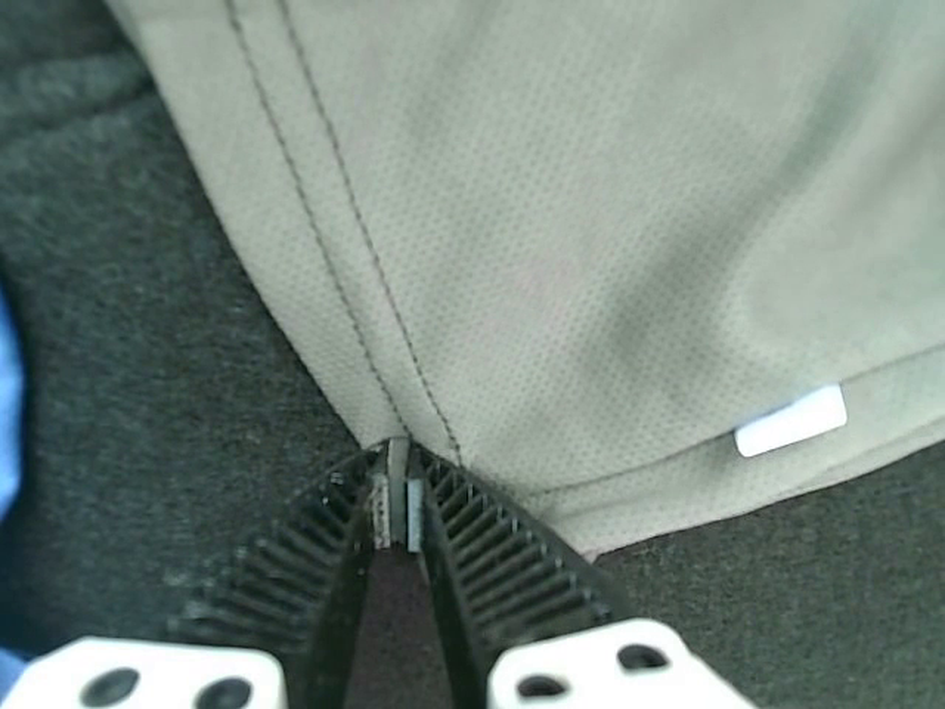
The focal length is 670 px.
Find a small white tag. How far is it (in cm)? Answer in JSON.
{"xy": [792, 420], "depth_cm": 16.5}
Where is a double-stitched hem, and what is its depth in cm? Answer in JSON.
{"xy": [340, 253], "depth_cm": 14.9}
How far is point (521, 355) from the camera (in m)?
0.161
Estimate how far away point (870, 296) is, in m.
0.160
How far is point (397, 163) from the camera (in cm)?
14.5
